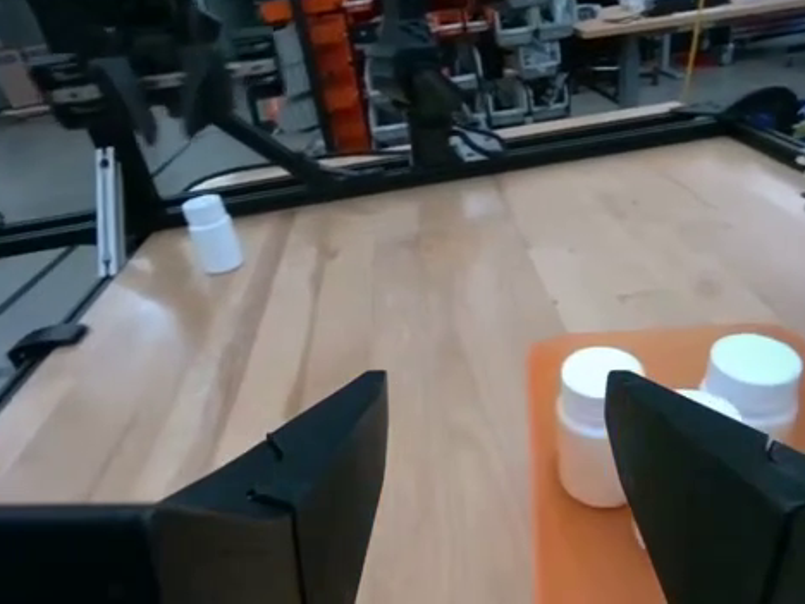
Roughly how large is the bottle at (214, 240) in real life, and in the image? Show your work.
Actual span ≈ 7.3 cm
Edge pixels: (200, 197), (225, 271)
Span in the image = √((225 - 200)² + (271 - 197)²) = 78 px
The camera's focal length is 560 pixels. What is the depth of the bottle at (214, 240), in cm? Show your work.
Depth = focal length · actual span / span in the image = 560 · 7.3 / 78 = 52.4 cm
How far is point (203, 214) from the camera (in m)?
0.520
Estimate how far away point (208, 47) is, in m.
0.442
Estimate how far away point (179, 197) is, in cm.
70.1
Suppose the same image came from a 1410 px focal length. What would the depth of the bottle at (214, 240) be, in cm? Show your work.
Depth = focal length · actual span / span in the image = 1410 · 7.3 / 78 = 132.0 cm
